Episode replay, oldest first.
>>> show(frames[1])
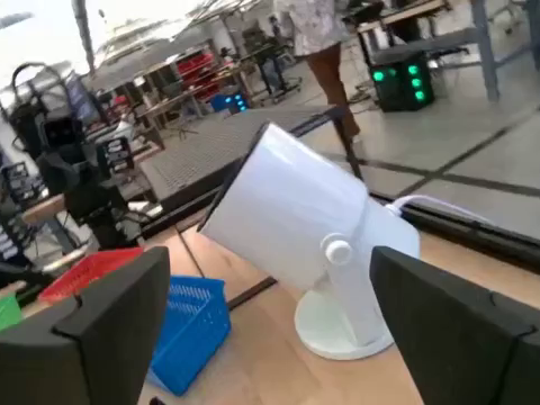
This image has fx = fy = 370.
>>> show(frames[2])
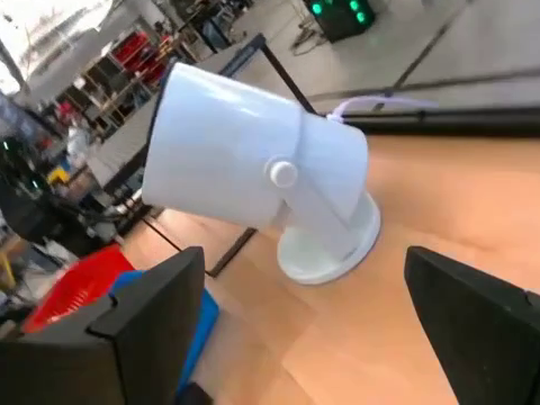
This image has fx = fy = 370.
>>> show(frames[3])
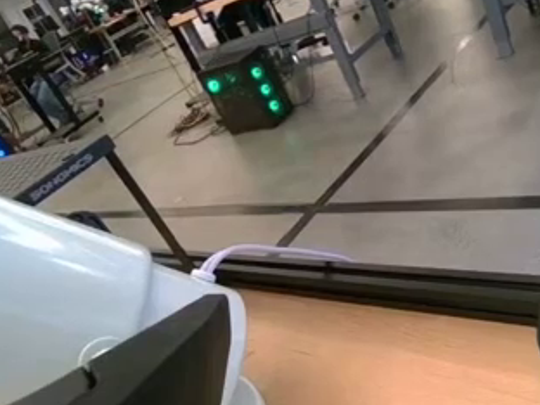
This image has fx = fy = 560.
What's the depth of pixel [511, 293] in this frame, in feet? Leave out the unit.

0.9

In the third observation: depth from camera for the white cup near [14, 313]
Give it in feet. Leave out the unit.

0.8

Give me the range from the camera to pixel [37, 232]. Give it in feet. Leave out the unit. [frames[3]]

0.8

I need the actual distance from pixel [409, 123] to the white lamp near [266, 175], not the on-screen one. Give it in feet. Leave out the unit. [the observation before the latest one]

0.6

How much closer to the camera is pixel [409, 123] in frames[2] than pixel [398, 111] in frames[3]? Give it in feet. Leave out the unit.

8.0

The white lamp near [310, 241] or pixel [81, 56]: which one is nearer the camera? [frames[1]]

white lamp near [310, 241]

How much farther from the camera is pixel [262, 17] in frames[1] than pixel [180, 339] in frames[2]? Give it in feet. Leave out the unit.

14.7

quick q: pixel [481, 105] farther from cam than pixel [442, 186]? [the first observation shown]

Yes.

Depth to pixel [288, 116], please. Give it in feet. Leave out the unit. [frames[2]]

0.8

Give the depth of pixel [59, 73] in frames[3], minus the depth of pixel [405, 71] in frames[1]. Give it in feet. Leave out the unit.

5.7

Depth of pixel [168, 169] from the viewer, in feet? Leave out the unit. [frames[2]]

0.7

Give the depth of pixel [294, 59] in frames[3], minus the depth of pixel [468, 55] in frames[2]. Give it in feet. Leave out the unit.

5.9

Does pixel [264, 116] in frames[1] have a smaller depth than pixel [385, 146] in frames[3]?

Yes.

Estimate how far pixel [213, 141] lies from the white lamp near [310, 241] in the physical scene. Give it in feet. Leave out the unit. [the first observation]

1.1

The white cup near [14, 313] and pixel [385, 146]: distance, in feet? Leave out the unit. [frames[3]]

7.9

